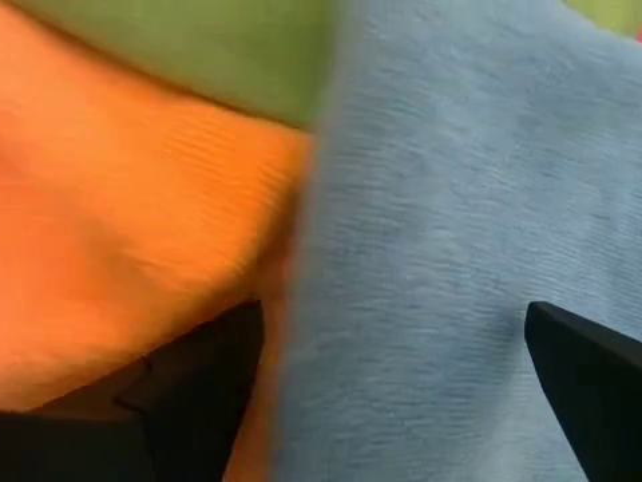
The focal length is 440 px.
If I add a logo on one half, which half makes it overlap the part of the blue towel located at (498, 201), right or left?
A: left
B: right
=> B
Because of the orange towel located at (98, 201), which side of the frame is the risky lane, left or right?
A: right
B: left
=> B
